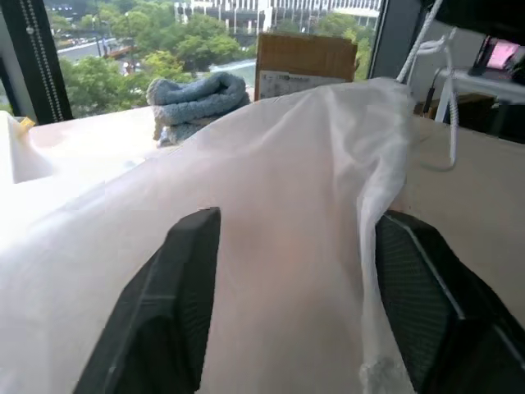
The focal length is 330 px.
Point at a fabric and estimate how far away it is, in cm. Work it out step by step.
Pixel: (181, 104)
Edges: (154, 113), (248, 95)
Span in the image = sqrt((248 - 154)^2 + (113 - 95)^2) = 96 px
Physical span ≈ 11.3 cm
Depth = focal length * physical span / span in the image = 330 * 11.3 / 96 = 38.8 cm
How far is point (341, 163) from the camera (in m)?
0.129
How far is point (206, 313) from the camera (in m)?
0.078
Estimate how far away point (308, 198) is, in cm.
12.7
